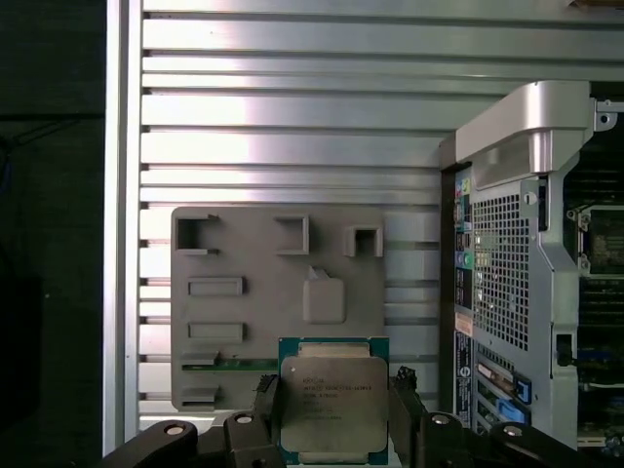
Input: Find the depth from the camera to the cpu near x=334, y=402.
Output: It's 15.3 cm away.
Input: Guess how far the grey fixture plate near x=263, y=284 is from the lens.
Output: Estimated at 39.6 cm.
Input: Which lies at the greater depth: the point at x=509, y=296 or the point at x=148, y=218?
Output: The point at x=148, y=218 is farther.
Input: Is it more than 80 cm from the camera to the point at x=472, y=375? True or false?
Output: false
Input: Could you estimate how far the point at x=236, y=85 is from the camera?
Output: The camera is 40.3 cm from the point at x=236, y=85.
